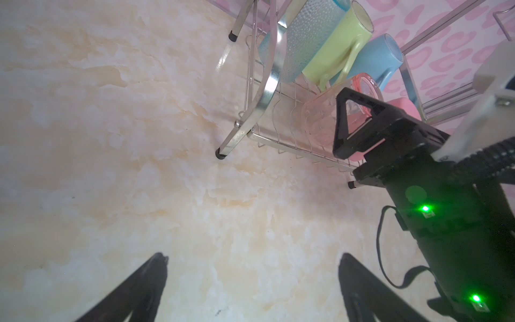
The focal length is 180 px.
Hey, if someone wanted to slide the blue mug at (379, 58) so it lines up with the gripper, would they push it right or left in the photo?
left
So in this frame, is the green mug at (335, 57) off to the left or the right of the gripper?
right
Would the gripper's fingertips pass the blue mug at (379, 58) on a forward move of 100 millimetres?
nope
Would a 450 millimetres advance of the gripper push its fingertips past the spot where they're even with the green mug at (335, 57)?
yep
